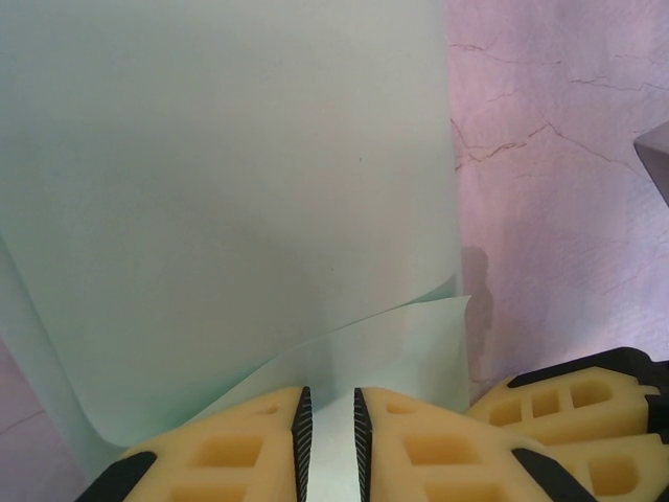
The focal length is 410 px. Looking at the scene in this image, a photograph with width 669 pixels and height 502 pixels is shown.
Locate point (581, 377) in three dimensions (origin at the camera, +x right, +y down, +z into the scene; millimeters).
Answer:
(72, 36, 116)

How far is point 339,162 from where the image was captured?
8.6 centimetres

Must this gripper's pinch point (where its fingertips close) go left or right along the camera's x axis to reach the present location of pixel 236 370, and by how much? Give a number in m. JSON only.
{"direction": "left", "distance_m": 0.019}

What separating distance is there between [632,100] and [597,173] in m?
0.031

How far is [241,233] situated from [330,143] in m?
0.026

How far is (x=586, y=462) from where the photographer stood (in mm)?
92

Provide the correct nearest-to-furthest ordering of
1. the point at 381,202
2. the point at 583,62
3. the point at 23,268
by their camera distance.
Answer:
the point at 23,268 → the point at 381,202 → the point at 583,62

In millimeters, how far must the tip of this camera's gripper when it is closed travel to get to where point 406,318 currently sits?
30

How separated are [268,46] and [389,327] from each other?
7.0cm

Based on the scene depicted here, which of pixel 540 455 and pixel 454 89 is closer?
pixel 540 455

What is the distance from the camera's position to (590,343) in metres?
0.175

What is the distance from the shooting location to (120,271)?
2.64 inches

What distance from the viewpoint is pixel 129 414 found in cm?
7.3

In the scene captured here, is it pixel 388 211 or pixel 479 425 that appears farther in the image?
pixel 388 211

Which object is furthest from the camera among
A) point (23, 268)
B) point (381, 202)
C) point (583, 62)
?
point (583, 62)

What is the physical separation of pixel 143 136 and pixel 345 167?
4.0 cm

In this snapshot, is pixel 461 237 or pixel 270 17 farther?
pixel 461 237

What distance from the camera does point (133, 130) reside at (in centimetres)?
6.4

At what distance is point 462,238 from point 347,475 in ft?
0.232

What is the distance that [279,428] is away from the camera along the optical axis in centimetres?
7.0

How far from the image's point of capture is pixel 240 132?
0.073 meters

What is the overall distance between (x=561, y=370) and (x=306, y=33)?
117 mm

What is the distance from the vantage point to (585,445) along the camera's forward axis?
9.7 cm

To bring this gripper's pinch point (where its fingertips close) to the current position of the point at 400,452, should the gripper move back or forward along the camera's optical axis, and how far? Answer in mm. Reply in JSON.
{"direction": "back", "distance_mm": 30}

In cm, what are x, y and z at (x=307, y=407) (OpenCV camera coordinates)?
(-0.5, 3.4, 9.1)

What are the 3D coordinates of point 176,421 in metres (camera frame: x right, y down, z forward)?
(-0.029, 0.033, 0.078)

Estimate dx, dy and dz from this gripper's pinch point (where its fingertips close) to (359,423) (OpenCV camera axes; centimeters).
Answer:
(0.6, 0.4, 0.0)
